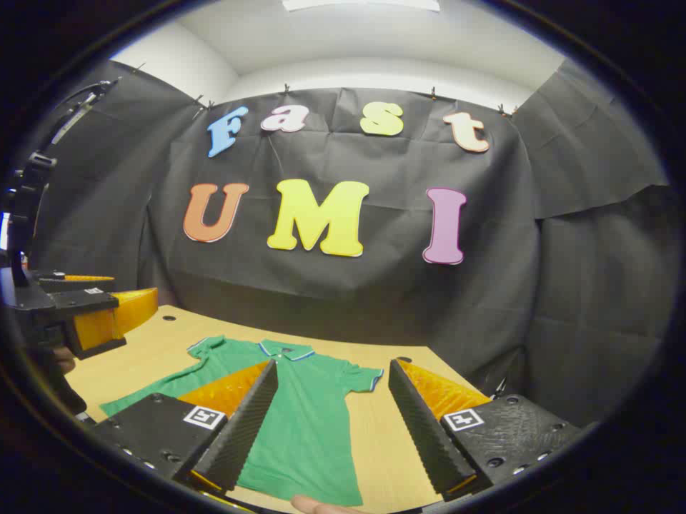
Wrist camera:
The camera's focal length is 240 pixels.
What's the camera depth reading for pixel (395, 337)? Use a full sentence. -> The camera sees pixel (395, 337) at a depth of 77.0 cm.
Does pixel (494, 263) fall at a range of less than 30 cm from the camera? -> nope
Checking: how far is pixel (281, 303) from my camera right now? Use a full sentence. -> As far as I can tell, pixel (281, 303) is 77.0 cm from the camera.
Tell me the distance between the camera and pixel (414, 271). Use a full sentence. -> Pixel (414, 271) sits 73.8 cm from the camera.
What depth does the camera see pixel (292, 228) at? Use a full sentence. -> Looking through the camera, pixel (292, 228) is about 80.0 cm away.
